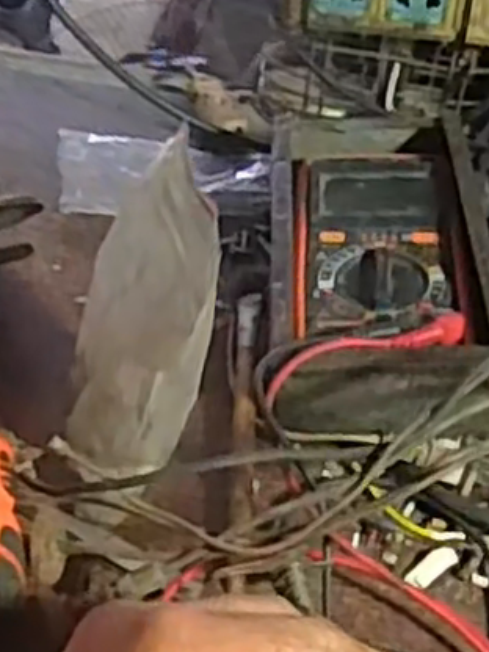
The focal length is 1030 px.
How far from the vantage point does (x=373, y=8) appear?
1.898 ft

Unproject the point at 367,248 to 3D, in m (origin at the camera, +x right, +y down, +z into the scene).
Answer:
(0.061, -0.038, 0.514)

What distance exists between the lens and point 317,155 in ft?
1.90

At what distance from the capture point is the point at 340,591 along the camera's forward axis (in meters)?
0.41

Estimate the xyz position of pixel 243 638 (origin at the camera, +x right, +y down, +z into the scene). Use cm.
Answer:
(0.0, 7.8, 25.6)

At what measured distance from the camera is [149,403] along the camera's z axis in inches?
15.09

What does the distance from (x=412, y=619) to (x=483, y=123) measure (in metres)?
0.34

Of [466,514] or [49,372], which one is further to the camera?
[49,372]

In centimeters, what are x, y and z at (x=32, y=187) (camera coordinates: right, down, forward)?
(-11.8, -7.7, 58.9)

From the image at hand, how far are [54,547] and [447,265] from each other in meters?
0.23

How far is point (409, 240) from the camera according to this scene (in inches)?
20.27

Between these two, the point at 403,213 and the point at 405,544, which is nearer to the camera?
the point at 405,544

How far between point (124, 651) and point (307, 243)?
300 mm

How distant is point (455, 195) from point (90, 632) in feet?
1.09

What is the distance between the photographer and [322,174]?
56.1cm

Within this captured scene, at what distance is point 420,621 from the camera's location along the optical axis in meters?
0.41

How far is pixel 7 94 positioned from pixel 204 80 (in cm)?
12.5

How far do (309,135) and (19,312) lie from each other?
0.19m

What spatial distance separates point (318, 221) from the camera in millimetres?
533

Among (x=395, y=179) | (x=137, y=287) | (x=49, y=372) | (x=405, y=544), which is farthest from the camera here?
(x=395, y=179)

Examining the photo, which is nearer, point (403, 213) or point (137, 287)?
point (137, 287)

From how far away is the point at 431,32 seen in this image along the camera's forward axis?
22.96 inches

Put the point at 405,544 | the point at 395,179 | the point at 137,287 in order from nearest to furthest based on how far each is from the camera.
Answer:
the point at 137,287, the point at 405,544, the point at 395,179
